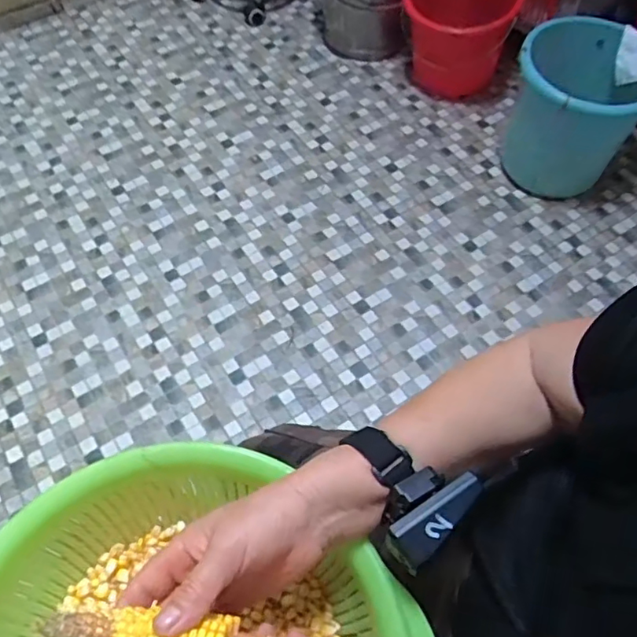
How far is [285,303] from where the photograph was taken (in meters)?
1.213

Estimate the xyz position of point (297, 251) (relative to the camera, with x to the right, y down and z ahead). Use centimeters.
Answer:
(-4.6, -14.9, 128.2)

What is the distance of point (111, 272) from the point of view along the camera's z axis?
125.4cm

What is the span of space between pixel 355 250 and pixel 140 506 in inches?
35.32

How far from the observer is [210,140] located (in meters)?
1.477

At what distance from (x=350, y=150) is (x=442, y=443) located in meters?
1.156

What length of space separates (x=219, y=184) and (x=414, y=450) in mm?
1129

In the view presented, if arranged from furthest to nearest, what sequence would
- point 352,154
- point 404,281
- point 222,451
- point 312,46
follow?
point 312,46 > point 352,154 > point 404,281 > point 222,451

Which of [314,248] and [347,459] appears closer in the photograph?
[347,459]

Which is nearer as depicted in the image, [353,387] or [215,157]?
[353,387]

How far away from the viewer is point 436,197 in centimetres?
134.4

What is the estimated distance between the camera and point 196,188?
139.6 centimetres

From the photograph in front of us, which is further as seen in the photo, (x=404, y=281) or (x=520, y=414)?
(x=404, y=281)

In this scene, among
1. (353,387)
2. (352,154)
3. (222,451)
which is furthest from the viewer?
(352,154)

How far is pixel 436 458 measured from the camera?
0.388 meters

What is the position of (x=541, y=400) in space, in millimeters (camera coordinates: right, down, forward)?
(153, 56, 385)

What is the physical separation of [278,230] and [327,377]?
0.389 m

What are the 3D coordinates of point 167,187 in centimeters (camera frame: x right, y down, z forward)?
(-35.9, -31.2, 138.9)

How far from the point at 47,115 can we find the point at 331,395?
1.085 meters

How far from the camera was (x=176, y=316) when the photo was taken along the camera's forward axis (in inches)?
47.14

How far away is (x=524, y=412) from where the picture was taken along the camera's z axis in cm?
38.7

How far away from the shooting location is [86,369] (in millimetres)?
1140

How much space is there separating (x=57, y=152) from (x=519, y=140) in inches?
45.55
